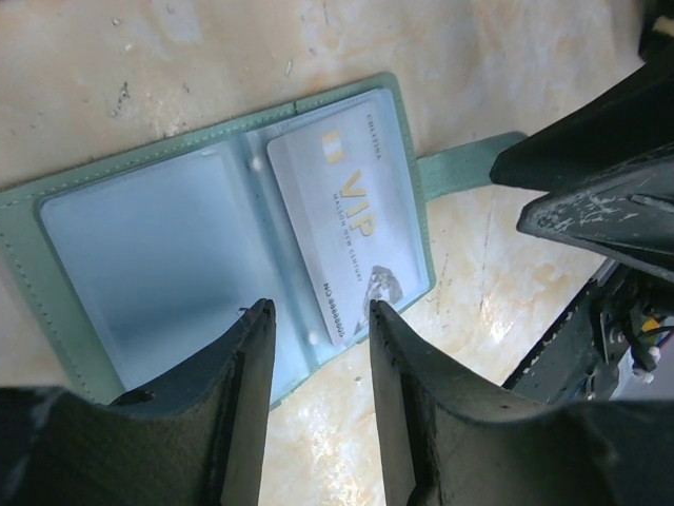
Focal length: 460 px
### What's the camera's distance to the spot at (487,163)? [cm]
20.6

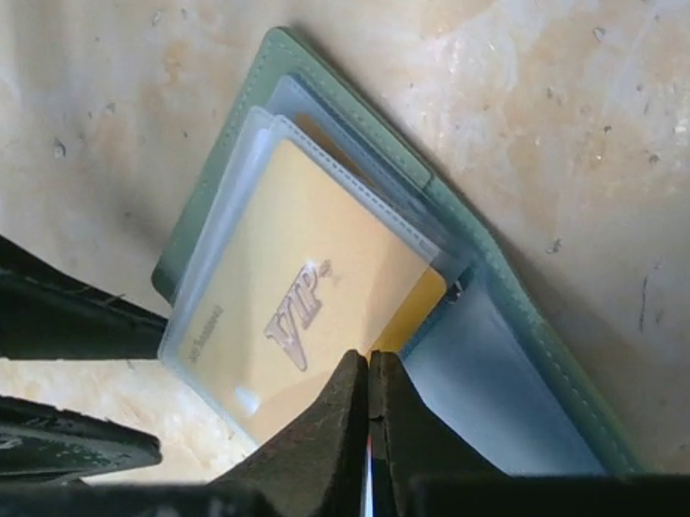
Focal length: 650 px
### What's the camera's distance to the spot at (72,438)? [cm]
17.6

